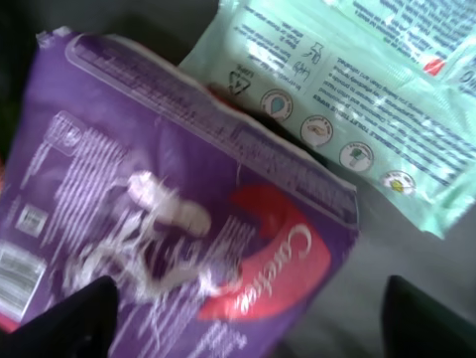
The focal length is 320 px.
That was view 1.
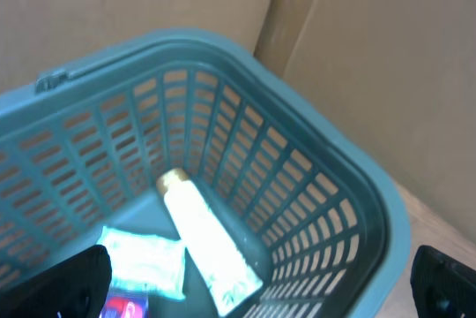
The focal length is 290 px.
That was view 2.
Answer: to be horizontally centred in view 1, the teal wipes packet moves left.
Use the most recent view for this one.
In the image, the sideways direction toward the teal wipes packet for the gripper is left.
